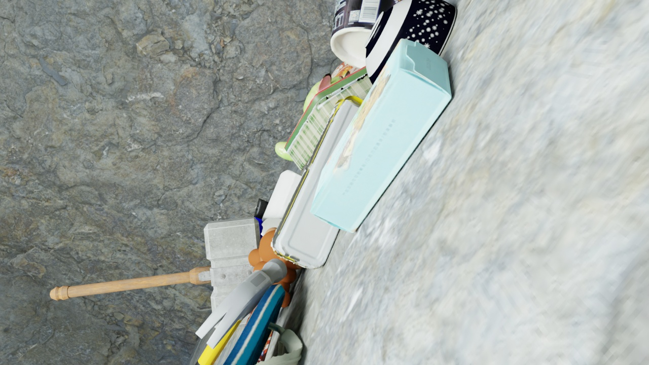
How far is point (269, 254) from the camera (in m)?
0.61
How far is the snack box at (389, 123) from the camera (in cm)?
43.2
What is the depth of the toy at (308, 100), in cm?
93.3
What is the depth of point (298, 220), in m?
0.53
